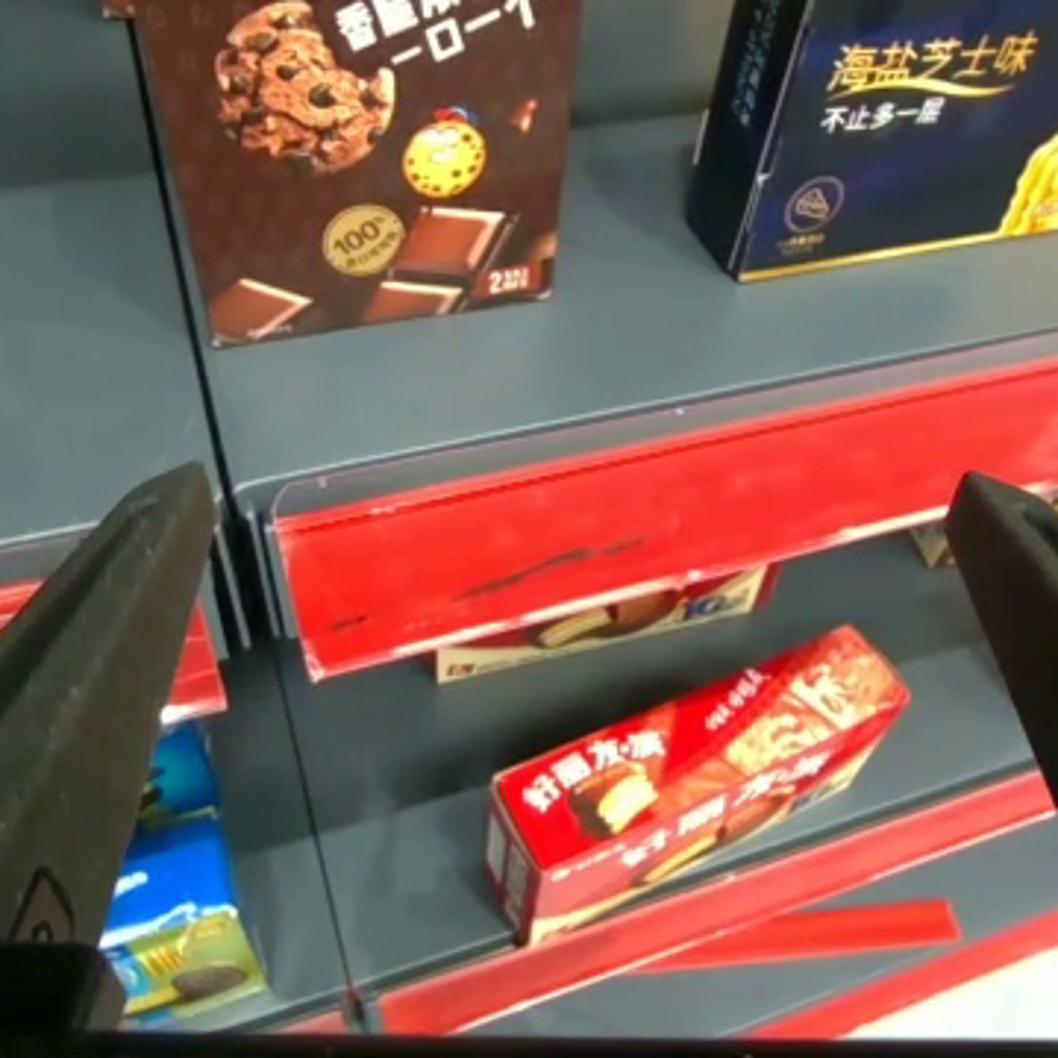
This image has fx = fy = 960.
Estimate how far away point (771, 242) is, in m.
0.235
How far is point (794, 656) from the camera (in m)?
0.520
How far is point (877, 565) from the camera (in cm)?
67.9
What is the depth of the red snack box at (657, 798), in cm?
50.8
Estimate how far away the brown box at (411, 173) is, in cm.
19.8
